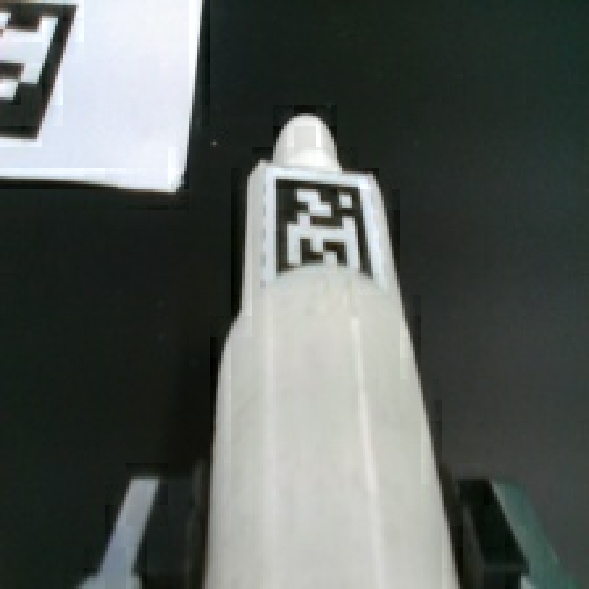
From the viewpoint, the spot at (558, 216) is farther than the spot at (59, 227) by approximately 2.4 cm.
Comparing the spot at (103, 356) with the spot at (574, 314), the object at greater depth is the spot at (574, 314).
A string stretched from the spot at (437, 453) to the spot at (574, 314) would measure 6.1 cm.
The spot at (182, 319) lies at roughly 12.0 cm from the camera.
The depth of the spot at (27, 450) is 10.2 cm.
